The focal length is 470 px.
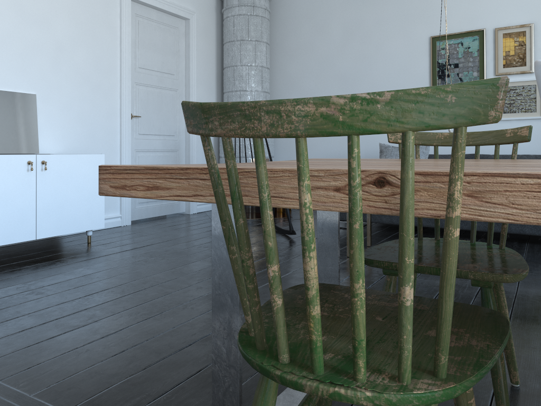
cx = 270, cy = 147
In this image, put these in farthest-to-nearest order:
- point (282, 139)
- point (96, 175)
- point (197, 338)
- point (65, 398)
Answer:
point (282, 139), point (96, 175), point (197, 338), point (65, 398)

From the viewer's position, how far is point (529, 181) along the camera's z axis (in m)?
0.56

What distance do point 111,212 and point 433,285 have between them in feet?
10.5

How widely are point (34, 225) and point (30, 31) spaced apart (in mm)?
1667

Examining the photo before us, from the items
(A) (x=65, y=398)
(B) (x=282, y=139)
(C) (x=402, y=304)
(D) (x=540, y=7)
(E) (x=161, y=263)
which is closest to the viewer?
(C) (x=402, y=304)

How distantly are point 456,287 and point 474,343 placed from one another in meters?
2.00

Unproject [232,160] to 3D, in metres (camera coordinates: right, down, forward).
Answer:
(-0.05, 0.02, 0.67)

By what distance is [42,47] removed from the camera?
400 centimetres

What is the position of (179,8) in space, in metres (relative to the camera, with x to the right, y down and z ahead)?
(-1.07, -1.63, 5.45)

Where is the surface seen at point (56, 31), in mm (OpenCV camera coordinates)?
(-1895, -1026, 4115)

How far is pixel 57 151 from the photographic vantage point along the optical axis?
4.11m

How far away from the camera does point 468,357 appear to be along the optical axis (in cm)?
68

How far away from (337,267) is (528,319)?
1.08 meters

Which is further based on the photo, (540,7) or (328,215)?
(540,7)

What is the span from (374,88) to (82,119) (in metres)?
3.25

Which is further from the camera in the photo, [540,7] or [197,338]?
[540,7]

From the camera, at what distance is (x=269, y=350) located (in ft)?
2.32

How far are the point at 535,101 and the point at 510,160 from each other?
12.6 feet

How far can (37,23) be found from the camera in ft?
13.0

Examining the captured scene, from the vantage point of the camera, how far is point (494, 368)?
3.81ft

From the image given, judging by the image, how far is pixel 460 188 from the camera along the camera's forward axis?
0.55 metres

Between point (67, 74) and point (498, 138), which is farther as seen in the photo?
point (67, 74)

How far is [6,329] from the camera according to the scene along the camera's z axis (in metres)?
1.97
